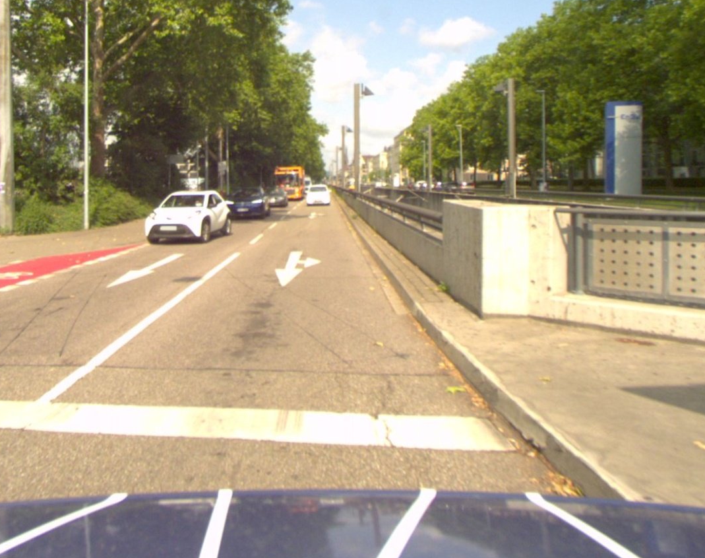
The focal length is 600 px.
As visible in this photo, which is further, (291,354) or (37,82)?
(37,82)

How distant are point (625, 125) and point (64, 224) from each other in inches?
1293

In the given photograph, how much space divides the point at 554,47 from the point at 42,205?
49871 mm

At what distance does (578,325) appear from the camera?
4.56 m

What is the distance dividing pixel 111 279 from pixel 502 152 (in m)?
69.0

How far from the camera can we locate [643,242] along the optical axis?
67.3 feet

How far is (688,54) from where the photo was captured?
1391 inches

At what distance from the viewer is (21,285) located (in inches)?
397

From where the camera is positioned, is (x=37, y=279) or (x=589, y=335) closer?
(x=589, y=335)

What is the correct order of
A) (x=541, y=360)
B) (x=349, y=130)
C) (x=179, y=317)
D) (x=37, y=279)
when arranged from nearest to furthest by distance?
(x=541, y=360), (x=179, y=317), (x=37, y=279), (x=349, y=130)

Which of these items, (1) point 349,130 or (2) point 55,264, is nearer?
(2) point 55,264

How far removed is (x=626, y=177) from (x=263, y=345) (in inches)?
1426

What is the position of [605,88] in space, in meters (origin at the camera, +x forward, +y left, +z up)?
(44.18, -16.64, 13.27)

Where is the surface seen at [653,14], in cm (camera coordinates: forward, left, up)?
(4173, -1882, 1733)

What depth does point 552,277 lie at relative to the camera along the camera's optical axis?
16.4 feet

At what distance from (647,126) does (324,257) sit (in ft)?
94.5

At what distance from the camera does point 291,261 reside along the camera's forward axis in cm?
1605

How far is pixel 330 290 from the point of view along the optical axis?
11294 mm

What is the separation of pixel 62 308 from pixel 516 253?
609 cm

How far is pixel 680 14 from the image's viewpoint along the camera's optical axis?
120 ft

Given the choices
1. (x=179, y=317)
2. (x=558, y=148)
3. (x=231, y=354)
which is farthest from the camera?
(x=558, y=148)

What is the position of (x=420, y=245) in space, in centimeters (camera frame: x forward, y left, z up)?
(1218, -116, 69)

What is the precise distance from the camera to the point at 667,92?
41.0 meters
